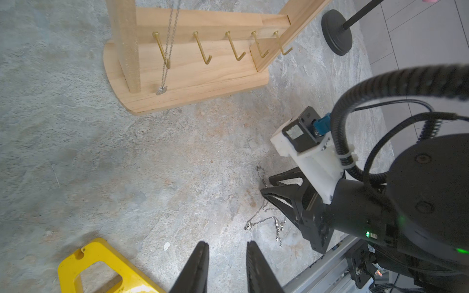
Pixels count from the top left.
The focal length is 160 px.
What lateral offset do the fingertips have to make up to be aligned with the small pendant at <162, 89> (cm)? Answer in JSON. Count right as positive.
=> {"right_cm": -8.1}
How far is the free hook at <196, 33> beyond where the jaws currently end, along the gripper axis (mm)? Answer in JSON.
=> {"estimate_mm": 135}
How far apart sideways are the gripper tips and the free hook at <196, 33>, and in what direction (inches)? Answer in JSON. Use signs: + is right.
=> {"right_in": -1.2}
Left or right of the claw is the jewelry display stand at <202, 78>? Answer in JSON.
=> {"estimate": "left"}
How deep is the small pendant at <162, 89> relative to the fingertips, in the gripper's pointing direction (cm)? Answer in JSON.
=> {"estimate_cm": 15.2}
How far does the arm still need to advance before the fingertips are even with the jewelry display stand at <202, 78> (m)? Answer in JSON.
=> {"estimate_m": 0.200}
